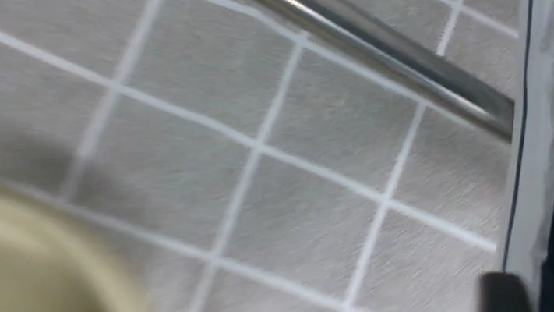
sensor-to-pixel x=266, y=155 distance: 23.9 cm
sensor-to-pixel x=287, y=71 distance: 24.4 cm
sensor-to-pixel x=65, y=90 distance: 22.8 cm
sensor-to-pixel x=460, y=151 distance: 25.4 cm
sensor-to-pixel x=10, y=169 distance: 22.2 cm
